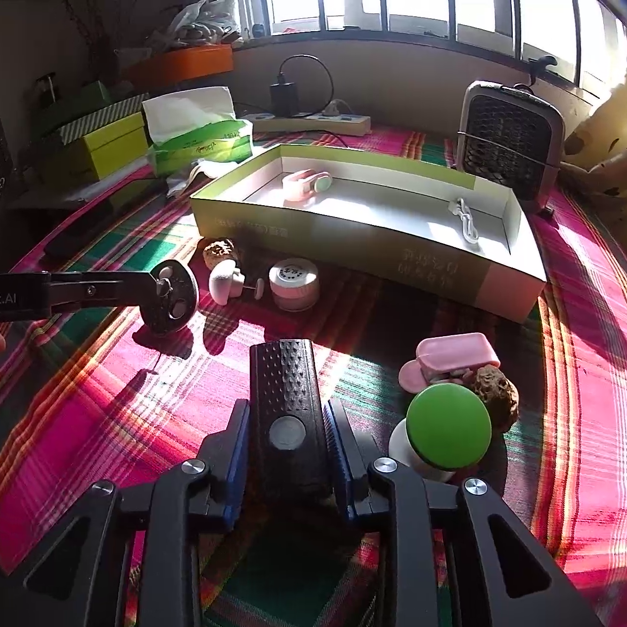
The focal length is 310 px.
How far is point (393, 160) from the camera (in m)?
0.241
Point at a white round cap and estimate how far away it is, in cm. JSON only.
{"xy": [293, 277], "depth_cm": 16.2}
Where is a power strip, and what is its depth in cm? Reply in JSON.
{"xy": [345, 123], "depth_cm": 40.4}
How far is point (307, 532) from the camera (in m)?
0.097
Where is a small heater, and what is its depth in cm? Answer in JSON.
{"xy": [510, 141], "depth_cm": 19.4}
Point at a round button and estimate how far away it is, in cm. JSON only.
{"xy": [288, 431], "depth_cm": 10.2}
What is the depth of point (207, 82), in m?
0.517
